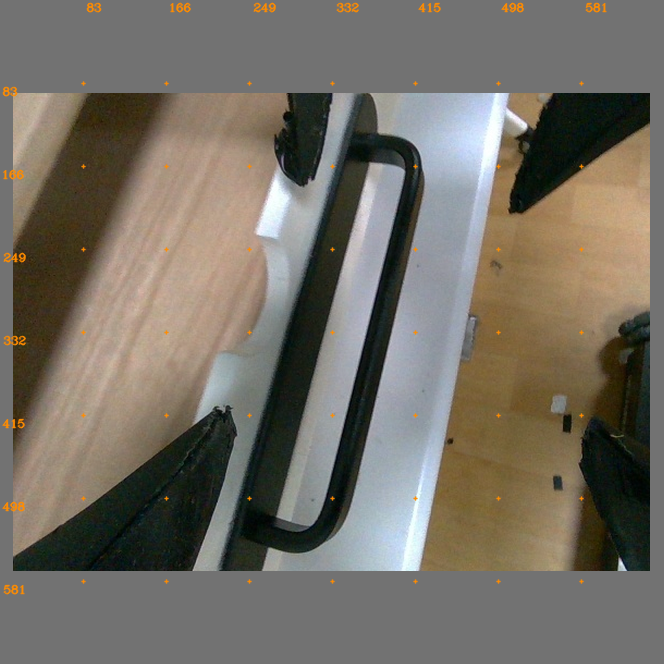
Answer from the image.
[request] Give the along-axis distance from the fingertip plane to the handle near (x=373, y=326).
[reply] Approx. 56 mm.
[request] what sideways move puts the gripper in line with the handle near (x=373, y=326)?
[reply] Left by 5 mm.
